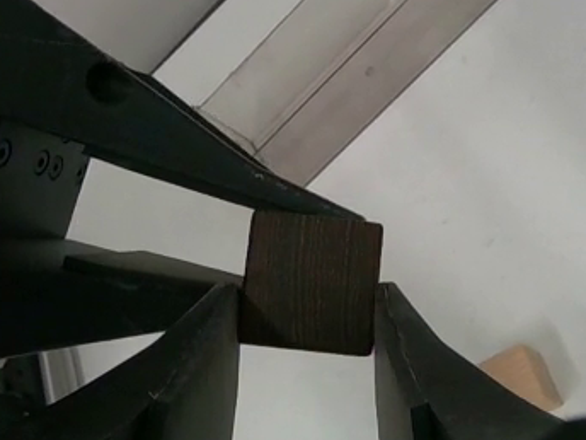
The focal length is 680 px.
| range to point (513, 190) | 38.9 centimetres |
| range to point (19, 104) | 11.7 centimetres |
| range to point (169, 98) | 14.1 centimetres |
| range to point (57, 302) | 13.3 centimetres |
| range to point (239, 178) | 14.9 centimetres |
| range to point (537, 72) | 40.5 centimetres |
